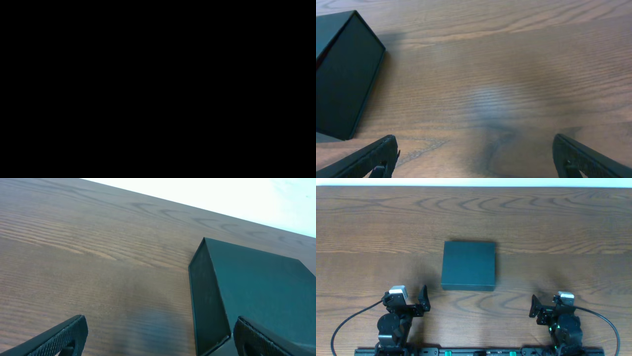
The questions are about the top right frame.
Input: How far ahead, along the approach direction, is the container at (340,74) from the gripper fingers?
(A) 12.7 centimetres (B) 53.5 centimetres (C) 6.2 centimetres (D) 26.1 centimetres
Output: (A)
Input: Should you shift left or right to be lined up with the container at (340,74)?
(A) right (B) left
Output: (B)
